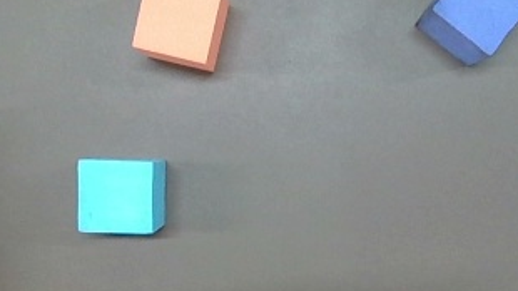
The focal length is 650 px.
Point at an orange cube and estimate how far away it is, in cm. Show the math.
Pixel: (182, 10)
Edges: (139, 12), (223, 31)
Apparent span = √((223 - 139)² + (31 - 12)²) = 86 px
Actual span ≈ 6.7 cm
Depth = focal length × actual span / apparent span = 650 × 6.7 / 86 = 50.6 cm
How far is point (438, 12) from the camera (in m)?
0.496
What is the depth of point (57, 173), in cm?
58.2
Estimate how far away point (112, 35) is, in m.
0.564
